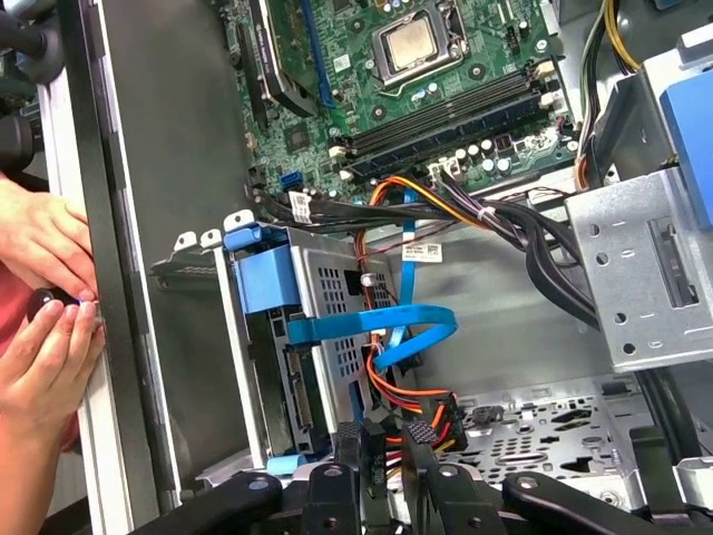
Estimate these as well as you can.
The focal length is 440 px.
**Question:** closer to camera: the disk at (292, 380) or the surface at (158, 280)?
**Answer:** The disk at (292, 380) is in front.

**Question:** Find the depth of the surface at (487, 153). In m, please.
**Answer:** Its depth is about 0.303 metres.

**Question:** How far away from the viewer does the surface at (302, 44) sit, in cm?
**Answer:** The camera is 33.6 centimetres from the surface at (302, 44).

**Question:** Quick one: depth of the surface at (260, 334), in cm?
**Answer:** I'd say 21.3 centimetres.

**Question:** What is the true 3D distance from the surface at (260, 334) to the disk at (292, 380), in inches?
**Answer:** Just about 1.1 inches.

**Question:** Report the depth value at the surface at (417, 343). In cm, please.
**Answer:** Maybe 22.5 centimetres.

